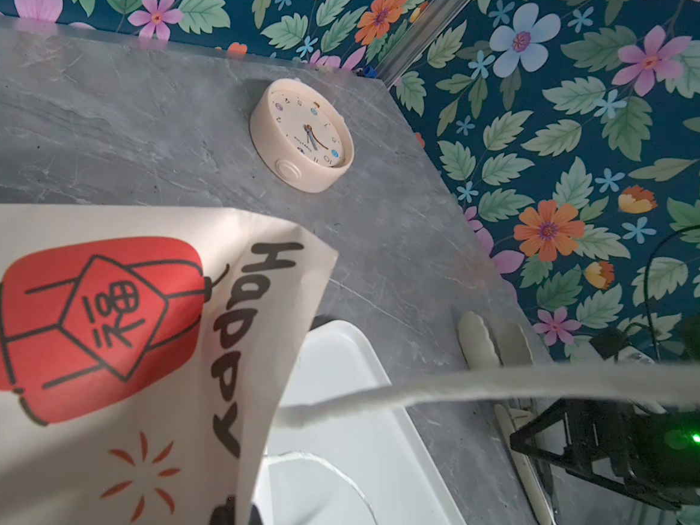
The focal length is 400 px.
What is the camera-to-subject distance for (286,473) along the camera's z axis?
0.289 meters

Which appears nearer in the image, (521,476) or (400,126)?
(521,476)

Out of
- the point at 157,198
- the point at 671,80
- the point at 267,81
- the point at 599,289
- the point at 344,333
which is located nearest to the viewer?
the point at 157,198

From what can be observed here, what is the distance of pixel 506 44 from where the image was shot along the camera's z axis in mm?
728

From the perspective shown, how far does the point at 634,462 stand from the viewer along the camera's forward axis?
396 mm

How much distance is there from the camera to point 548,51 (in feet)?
2.311

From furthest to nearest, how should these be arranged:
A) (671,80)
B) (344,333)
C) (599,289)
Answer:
(599,289), (671,80), (344,333)

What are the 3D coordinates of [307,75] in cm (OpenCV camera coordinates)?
(-6.8, -24.7, 59.9)

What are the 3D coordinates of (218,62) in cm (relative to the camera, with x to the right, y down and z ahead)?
(-15.9, -22.4, 47.5)

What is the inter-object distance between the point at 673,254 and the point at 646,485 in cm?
37.5

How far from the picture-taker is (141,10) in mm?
409

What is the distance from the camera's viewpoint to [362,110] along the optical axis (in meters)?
0.666

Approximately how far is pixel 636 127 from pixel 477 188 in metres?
0.199

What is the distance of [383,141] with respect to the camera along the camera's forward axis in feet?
2.188

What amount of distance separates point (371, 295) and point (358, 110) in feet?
1.030

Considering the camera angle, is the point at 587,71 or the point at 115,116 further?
the point at 587,71

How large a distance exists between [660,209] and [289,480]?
621 mm

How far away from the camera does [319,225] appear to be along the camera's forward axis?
464 millimetres

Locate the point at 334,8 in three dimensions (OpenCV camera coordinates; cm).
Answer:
(-3.0, -33.0, 60.7)

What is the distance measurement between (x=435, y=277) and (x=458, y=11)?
0.431m

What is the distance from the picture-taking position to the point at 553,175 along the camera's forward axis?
0.728m

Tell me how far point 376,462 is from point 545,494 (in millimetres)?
244
